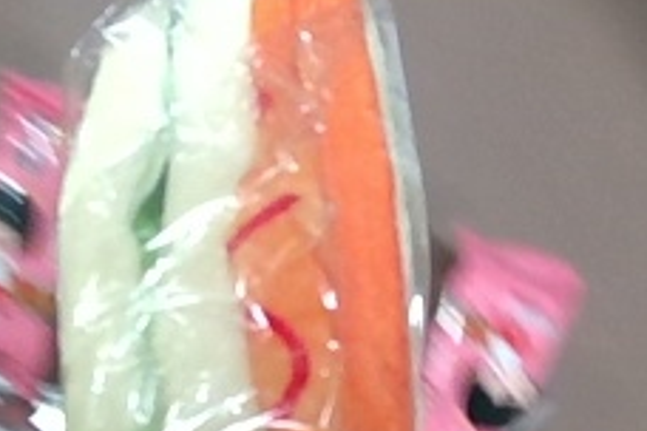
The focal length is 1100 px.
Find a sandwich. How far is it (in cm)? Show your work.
Location: (248, 418)
Endpoints: (63, 411), (418, 411)
Size in the image = 418 - 63 = 355 px
Actual size: about 3.8 cm
Depth = focal length * actual size / size in the image = 1100 * 3.8 / 355 = 11.8 cm
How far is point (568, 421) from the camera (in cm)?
53.1
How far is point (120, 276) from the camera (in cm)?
12.1
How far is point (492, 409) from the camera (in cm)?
45.5
